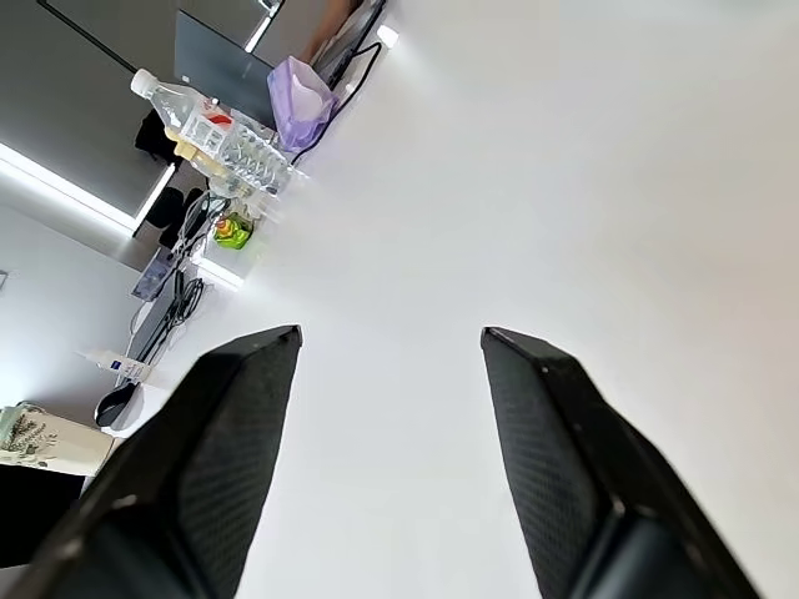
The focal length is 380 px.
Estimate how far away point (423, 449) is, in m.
0.160
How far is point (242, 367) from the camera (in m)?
0.069
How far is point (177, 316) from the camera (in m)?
0.731
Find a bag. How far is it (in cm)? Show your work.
Position in the image: (296, 100)
Edge pixels: (267, 76), (319, 132)
Size in pixels = √((319 - 267)² + (132 - 76)²) = 76 px
True size ≈ 11.9 cm
Distance from the camera = focal length · true size / size in pixels = 380 · 11.9 / 76 = 59.5 cm
